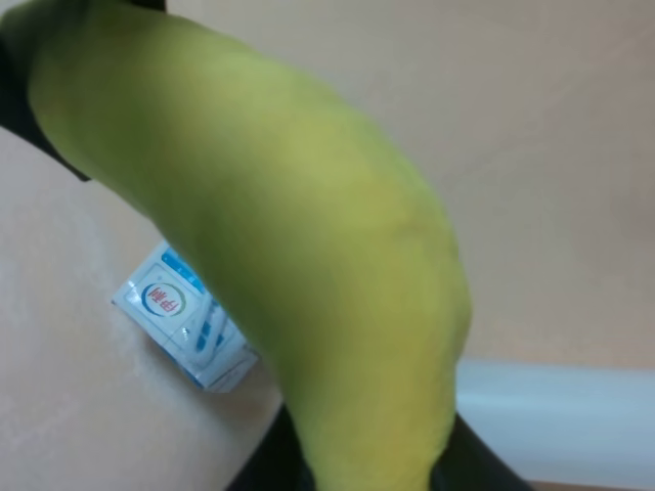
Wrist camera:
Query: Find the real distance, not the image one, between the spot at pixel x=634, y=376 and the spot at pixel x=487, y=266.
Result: Around 85 millimeters
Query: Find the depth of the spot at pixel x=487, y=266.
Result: Around 305 millimeters
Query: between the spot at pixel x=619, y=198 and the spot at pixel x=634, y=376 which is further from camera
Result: The spot at pixel x=619, y=198
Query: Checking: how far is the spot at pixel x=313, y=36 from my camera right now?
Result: Around 350 millimeters
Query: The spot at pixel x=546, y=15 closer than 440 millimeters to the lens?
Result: Yep
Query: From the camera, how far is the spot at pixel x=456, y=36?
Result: Around 341 millimeters
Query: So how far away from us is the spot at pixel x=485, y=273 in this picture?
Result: Around 304 millimeters
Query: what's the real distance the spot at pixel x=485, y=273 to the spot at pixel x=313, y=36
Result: Around 162 millimeters
